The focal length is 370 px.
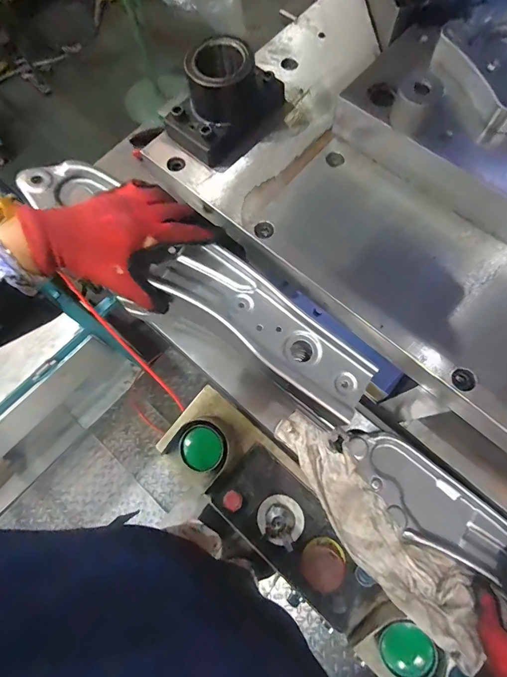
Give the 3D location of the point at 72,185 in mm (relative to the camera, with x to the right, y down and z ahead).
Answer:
(-208, -176, 422)

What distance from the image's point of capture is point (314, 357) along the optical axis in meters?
0.404

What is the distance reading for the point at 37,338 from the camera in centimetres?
102.4

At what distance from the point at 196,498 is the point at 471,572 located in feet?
3.221

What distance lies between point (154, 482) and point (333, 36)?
1.390m

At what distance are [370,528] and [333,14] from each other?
2.212 ft

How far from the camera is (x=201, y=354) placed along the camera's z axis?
23.45 inches

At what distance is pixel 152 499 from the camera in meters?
1.361

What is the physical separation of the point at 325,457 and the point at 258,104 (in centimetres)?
46.0

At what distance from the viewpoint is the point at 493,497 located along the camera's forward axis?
19.65 inches

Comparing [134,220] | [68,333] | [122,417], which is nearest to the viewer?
[134,220]

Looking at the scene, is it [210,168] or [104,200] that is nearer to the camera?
[104,200]

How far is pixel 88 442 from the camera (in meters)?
1.429

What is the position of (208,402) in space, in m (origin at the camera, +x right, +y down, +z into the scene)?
(-0.074, 0.105, 0.601)

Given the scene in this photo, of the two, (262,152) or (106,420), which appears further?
(106,420)

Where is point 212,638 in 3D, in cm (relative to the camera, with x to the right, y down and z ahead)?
(-2.3, 16.6, 20.3)

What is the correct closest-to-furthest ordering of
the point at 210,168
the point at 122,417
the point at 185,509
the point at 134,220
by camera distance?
the point at 134,220, the point at 210,168, the point at 185,509, the point at 122,417

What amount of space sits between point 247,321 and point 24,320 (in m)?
0.230

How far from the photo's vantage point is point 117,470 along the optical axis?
139.8cm

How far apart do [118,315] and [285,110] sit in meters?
1.115

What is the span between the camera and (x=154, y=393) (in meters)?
1.458

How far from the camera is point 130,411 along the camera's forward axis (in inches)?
57.08

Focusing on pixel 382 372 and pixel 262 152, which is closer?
pixel 262 152
